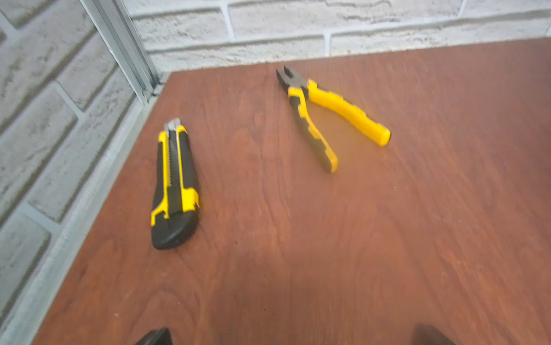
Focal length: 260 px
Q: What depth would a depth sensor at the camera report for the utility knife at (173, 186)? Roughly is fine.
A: Estimated at 244 mm.
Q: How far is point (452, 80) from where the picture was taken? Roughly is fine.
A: Approximately 311 mm.
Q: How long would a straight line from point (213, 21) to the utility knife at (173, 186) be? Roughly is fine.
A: It comes to 260 mm.
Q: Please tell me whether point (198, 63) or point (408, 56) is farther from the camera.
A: Point (198, 63), by depth.
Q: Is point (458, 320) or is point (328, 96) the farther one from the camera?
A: Point (328, 96) is the more distant one.
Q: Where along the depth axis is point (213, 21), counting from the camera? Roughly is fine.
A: Roughly 391 mm.
